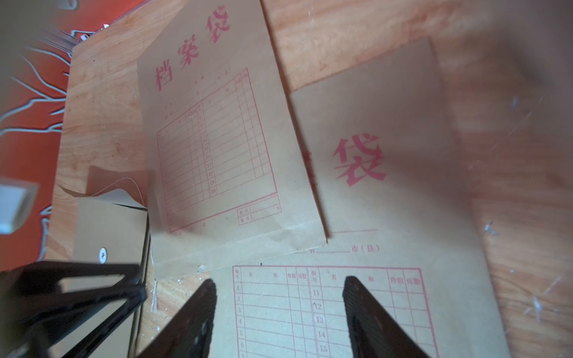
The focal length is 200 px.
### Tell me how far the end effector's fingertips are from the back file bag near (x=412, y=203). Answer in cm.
About 11.1 cm.

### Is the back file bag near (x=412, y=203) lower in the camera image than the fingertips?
No.

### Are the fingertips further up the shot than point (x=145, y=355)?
Yes.

